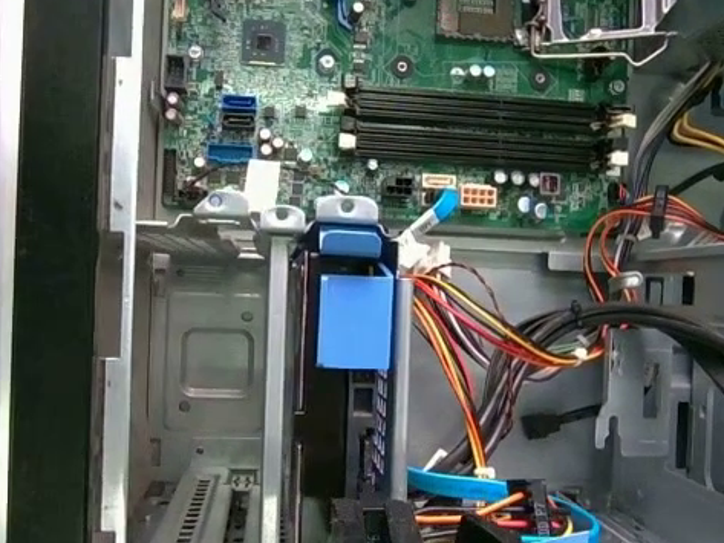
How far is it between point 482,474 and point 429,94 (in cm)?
18.7

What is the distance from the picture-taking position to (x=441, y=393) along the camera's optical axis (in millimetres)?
330

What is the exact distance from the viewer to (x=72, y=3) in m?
0.145

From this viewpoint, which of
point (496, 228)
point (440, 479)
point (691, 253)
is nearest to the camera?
point (440, 479)

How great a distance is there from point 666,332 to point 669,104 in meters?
0.135

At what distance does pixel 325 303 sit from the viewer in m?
0.167

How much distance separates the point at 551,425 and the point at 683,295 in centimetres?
9.8

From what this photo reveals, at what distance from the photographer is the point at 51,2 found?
0.473 feet

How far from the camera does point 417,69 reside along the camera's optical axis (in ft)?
1.043

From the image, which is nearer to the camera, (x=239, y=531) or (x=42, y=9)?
(x=42, y=9)

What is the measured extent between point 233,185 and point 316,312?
15.0cm

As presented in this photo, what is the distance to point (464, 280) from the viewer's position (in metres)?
0.331

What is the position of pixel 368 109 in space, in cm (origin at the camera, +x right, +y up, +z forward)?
(0.3, 8.1, 30.7)

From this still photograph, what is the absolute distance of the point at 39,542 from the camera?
0.139 m

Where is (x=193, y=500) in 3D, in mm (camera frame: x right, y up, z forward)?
(-74, -102, 261)

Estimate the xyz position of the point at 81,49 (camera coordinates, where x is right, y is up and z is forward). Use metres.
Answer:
(-0.068, 0.054, 0.145)

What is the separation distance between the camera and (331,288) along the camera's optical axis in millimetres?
167

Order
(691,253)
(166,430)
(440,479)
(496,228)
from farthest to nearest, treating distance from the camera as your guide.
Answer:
(496,228), (166,430), (691,253), (440,479)

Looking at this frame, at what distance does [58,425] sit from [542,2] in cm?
30.3

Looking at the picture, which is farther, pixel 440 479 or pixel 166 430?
pixel 166 430

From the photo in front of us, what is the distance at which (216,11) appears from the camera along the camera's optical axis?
0.958 feet

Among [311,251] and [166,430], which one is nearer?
[311,251]

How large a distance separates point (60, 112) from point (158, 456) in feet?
0.700
